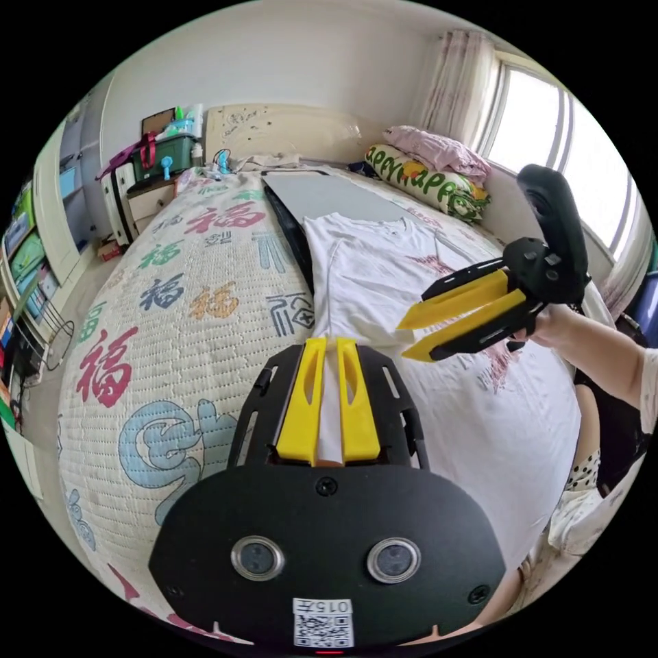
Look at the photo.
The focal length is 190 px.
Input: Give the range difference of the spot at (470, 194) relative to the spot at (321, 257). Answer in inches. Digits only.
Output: 43.8
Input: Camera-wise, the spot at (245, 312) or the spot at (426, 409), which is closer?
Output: spot at (426, 409)
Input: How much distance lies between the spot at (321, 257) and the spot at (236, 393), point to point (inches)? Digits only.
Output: 16.1
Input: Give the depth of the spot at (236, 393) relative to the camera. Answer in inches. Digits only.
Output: 12.1
